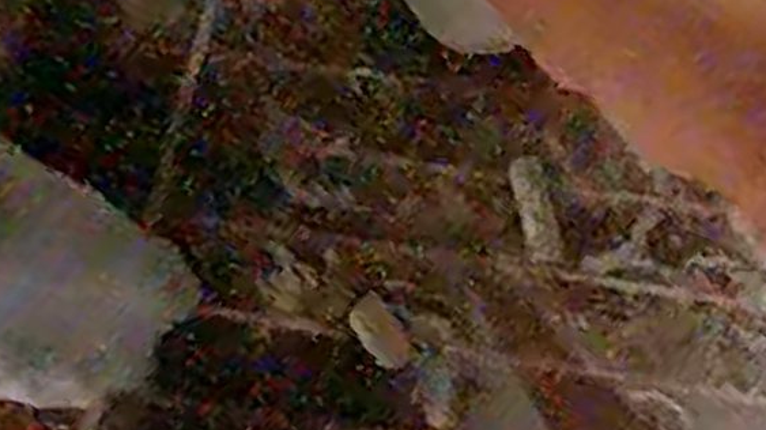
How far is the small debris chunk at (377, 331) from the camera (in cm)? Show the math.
Endpoints: (354, 303), (408, 364)
True span: about 3.4 cm
Span in pixels = sqrt((408 - 354)^2 + (364 - 303)^2) = 81 px
Focal length: about 1090 px
Depth = focal length * true span / span in pixels = 1090 * 3.4 / 81 = 45.8 cm
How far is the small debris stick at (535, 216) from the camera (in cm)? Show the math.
Endpoints: (524, 155), (548, 263)
True span: about 4.7 cm
Span in pixels = sqrt((548 - 524)^2 + (263 - 155)^2) = 111 px
Depth = focal length * true span / span in pixels = 1090 * 4.7 / 111 = 46.2 cm
